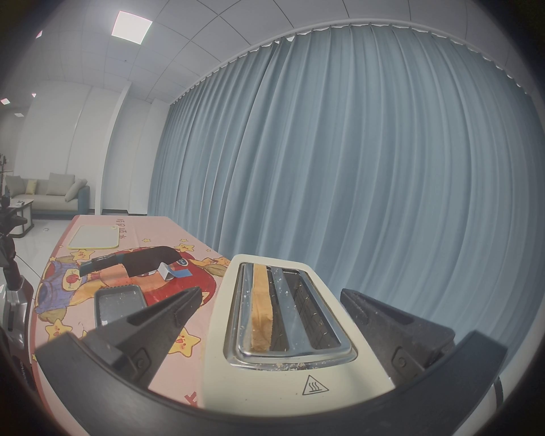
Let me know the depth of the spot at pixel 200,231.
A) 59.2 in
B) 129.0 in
A) 59.2 in
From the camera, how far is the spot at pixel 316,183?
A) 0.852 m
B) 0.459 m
A) 0.852 m
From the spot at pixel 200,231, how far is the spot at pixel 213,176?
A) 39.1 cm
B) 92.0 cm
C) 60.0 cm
C) 60.0 cm
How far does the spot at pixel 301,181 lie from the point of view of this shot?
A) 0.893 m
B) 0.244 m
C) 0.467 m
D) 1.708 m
A) 0.893 m
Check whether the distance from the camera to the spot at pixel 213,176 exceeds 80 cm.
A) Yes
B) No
A) Yes
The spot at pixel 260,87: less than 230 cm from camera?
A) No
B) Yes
B) Yes
